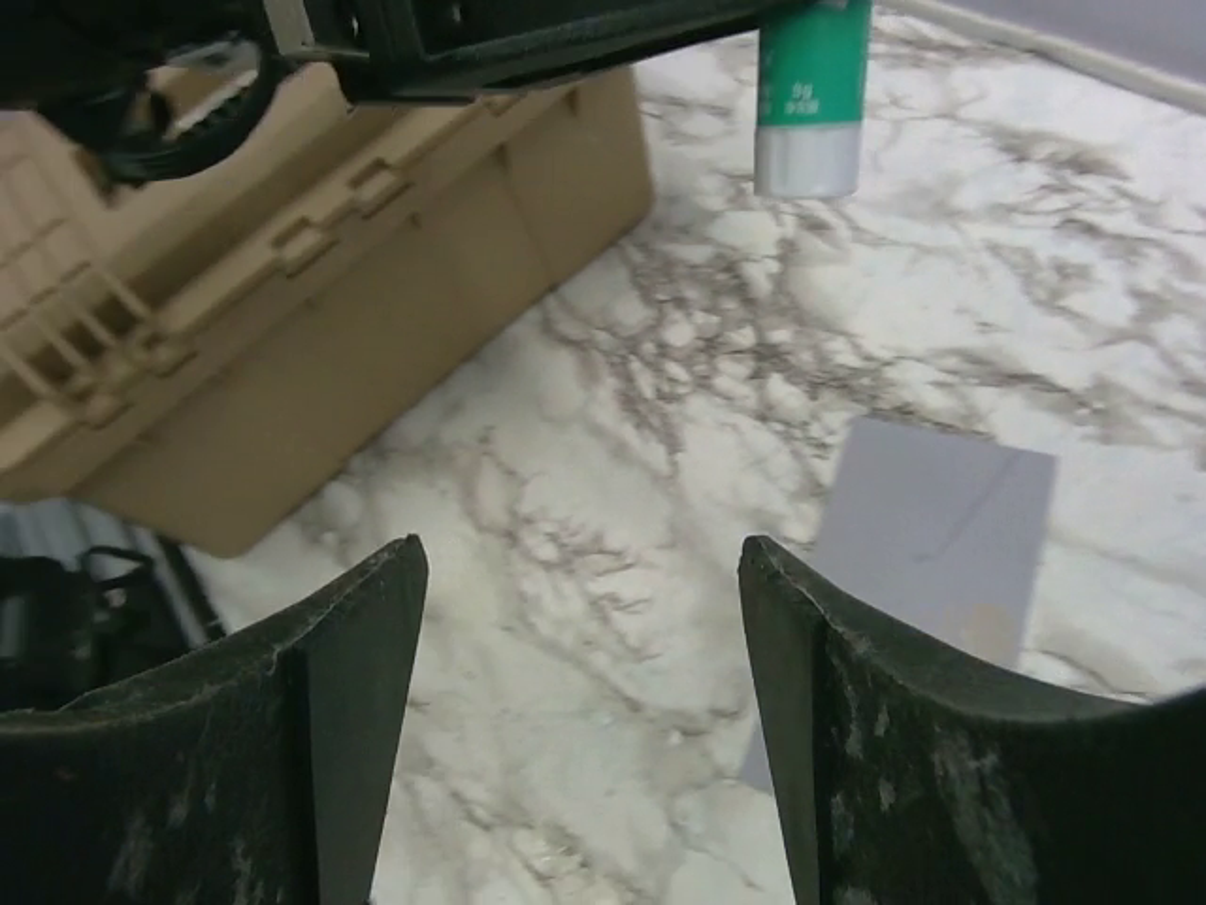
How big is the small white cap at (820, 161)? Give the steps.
Actual size ≈ 1.8 cm
Edge pixels: (756, 161), (858, 161)
Size in pixels = 858 - 756 = 102 px
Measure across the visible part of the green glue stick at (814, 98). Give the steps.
Actual size ≈ 1.8 cm
Edge pixels: (759, 97), (861, 100)
Size in pixels = √((861 - 759)² + (100 - 97)²) = 102 px
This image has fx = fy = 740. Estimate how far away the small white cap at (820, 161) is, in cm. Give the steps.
Depth = focal length · actual size / size in pixels = 740 · 1.8 / 102 = 13.1 cm
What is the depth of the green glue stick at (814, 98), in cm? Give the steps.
Depth = focal length · actual size / size in pixels = 740 · 1.8 / 102 = 13.1 cm
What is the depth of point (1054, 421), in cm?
41.6
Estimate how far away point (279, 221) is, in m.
0.371
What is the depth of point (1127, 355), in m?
0.424
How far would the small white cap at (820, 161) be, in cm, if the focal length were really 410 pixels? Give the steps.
Depth = focal length · actual size / size in pixels = 410 · 1.8 / 102 = 7.2 cm
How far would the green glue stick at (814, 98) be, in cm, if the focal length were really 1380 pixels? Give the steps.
Depth = focal length · actual size / size in pixels = 1380 · 1.8 / 102 = 24.4 cm
